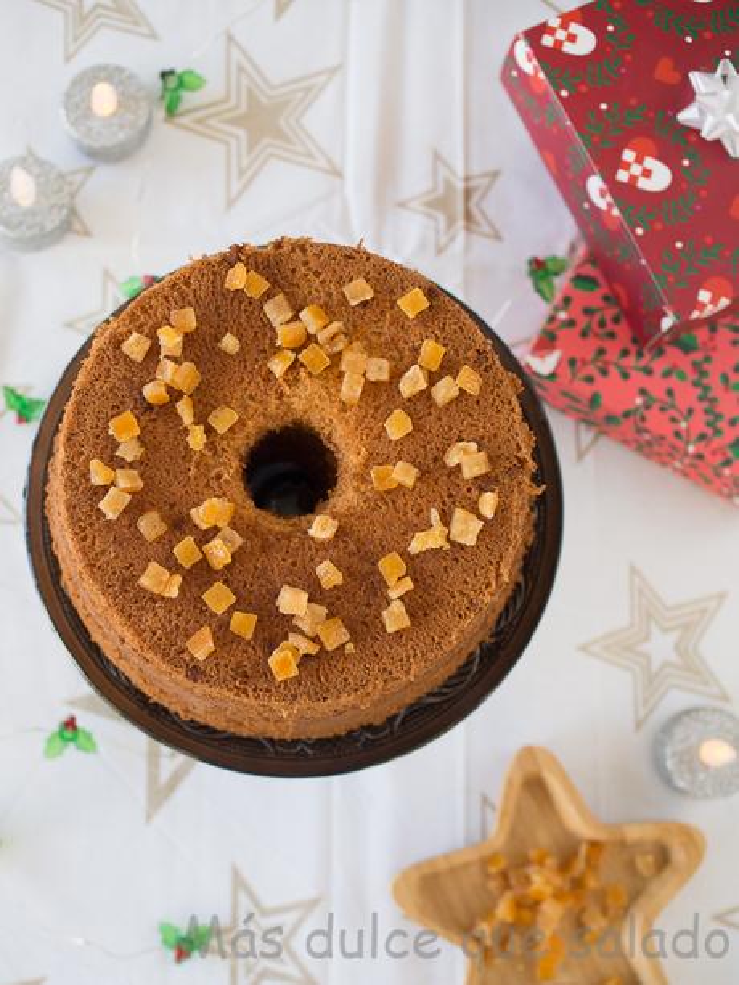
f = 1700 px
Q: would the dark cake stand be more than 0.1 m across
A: Yes
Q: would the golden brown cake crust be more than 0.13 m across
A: Yes
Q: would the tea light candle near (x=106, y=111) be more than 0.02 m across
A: Yes
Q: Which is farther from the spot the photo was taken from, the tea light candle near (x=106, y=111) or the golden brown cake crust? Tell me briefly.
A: The tea light candle sits farther back.
